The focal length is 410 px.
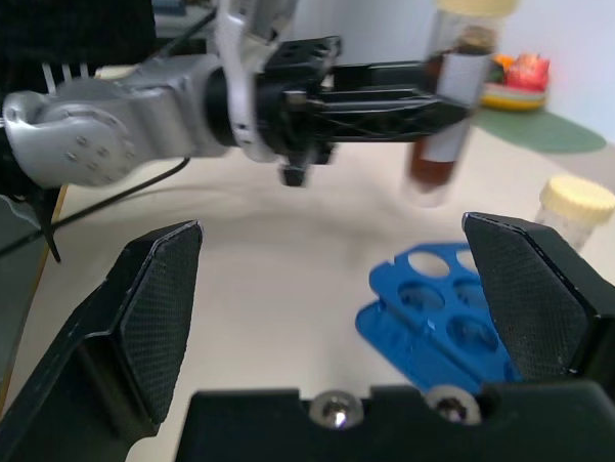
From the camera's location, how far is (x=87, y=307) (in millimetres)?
64

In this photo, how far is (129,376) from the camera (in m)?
0.06

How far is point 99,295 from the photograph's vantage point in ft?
0.22

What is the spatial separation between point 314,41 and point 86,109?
0.437 ft

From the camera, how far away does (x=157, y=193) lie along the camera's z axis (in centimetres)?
36.3

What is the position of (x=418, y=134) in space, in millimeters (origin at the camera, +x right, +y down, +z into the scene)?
(58, -50, 210)

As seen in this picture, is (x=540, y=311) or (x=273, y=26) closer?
(x=540, y=311)

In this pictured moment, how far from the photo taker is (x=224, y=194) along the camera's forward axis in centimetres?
37.1

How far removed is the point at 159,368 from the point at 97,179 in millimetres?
210

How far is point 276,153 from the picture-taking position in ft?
0.76

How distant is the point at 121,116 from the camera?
222 mm

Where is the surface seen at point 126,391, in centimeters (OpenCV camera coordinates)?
(-2.9, 2.6, 6.5)

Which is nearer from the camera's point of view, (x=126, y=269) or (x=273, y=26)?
(x=126, y=269)

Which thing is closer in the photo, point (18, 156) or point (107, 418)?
point (107, 418)

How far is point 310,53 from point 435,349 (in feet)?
0.57

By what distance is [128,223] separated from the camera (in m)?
0.32

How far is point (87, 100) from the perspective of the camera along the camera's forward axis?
0.724ft

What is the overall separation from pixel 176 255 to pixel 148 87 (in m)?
0.17

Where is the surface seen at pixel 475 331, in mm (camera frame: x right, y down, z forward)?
(93, 56, 225)

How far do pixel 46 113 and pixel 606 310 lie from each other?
0.871 ft

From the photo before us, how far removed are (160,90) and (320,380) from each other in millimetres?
185
